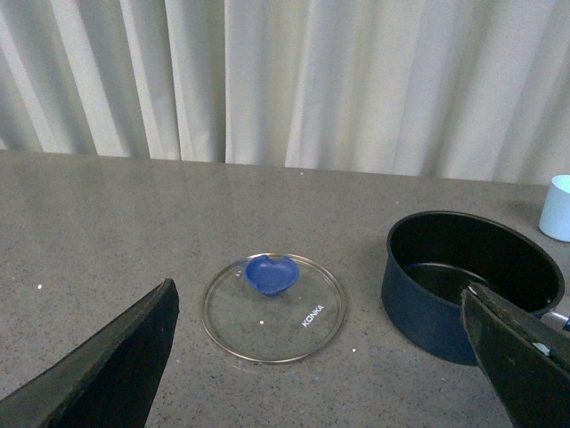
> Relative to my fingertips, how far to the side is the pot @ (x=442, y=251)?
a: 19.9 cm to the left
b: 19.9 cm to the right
b: 19.9 cm to the right
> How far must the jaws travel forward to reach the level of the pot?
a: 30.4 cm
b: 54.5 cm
a: 30.4 cm
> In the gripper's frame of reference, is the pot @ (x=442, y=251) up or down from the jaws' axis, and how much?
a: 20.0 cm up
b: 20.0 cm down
b: 20.0 cm down
